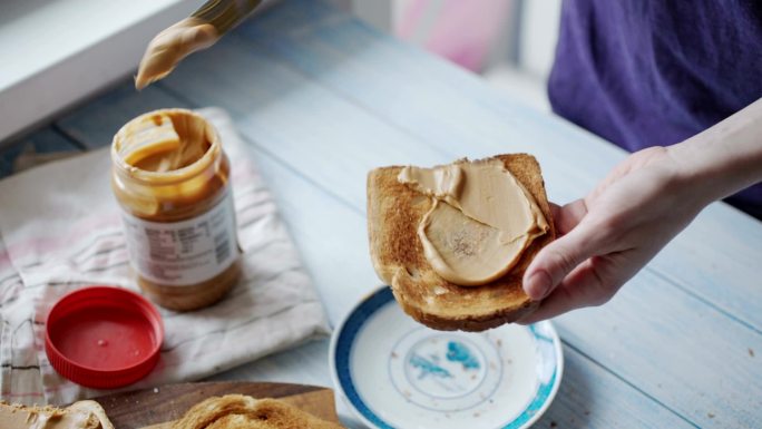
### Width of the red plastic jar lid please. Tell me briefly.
75 millimeters or so.

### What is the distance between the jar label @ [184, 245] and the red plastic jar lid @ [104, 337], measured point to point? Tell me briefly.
Approximately 78 millimeters.

